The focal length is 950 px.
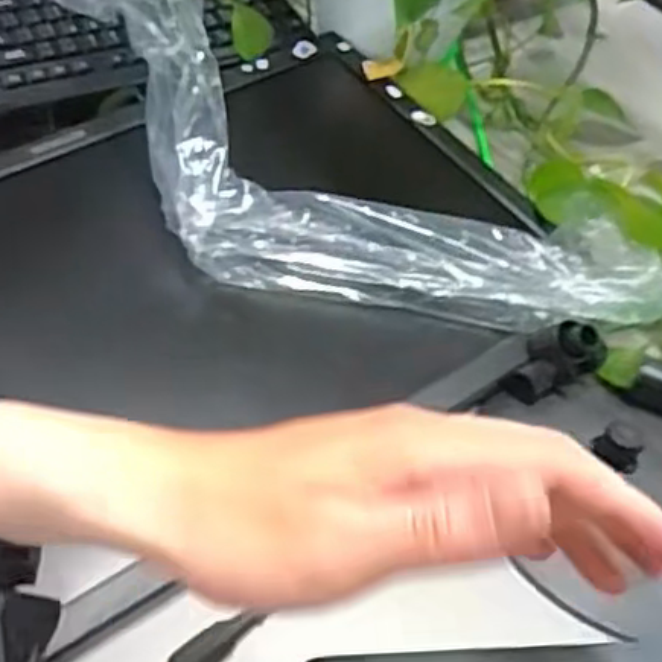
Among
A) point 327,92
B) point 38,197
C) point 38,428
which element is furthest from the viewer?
point 327,92

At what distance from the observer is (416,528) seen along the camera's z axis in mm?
262

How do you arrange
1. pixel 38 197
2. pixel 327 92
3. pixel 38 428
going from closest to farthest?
pixel 38 428
pixel 38 197
pixel 327 92

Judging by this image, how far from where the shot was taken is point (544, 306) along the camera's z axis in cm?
65.0

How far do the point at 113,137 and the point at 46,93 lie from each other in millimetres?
63

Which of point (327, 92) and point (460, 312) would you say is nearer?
point (460, 312)

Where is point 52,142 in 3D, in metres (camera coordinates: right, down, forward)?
(-0.202, -0.137, 0.657)

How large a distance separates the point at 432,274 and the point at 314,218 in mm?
85

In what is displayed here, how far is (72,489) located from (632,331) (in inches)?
19.32

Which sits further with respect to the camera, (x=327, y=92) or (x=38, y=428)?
(x=327, y=92)

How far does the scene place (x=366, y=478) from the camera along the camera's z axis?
0.279 m

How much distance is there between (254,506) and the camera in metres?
0.279

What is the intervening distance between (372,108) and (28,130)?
0.973 feet

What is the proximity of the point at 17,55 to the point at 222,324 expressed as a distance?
0.849ft

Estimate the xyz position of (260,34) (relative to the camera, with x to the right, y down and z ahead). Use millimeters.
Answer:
(-60, -251, 790)

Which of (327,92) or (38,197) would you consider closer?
(38,197)

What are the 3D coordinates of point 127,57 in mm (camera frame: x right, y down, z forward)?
(-158, -213, 710)

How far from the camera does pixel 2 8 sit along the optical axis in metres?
0.688

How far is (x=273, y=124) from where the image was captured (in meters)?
0.798

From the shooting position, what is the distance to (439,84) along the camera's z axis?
776 mm

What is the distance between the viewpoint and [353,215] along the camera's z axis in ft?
2.059

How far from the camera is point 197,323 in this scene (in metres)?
0.646

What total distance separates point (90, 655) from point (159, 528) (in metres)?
0.221
